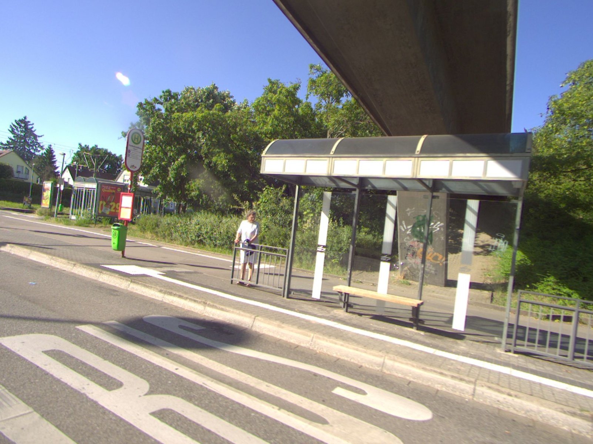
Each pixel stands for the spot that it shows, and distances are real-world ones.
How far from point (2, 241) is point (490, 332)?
12535 mm

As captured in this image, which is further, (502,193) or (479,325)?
(479,325)

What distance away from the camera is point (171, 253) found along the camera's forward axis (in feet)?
43.5

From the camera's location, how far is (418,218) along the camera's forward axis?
35.8 ft

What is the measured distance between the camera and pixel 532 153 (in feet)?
14.5

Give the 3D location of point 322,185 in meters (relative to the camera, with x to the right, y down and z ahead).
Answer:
(0.51, -0.69, 7.28)

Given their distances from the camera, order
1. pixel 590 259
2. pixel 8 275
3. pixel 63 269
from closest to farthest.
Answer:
1. pixel 8 275
2. pixel 63 269
3. pixel 590 259

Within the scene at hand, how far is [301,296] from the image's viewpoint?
7.83 meters

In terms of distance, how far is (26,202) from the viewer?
1464 inches

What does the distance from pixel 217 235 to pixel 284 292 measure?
28.7 feet

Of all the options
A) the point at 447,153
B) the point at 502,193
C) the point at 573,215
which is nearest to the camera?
the point at 447,153

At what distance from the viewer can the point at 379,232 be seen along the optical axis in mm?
15749

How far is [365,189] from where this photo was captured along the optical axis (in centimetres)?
688

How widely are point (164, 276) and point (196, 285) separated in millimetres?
860

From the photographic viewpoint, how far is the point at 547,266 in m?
10.9

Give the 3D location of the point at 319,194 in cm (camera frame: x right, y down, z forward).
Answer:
(93, -107, 1503)

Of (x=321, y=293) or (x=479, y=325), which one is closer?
(x=479, y=325)

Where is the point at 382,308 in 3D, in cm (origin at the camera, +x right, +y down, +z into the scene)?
(153, 148, 651)

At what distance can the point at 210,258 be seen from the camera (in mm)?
13241

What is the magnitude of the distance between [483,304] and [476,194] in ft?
16.6

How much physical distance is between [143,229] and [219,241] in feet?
17.0

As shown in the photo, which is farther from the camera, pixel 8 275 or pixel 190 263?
pixel 190 263

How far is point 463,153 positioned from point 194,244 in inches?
533
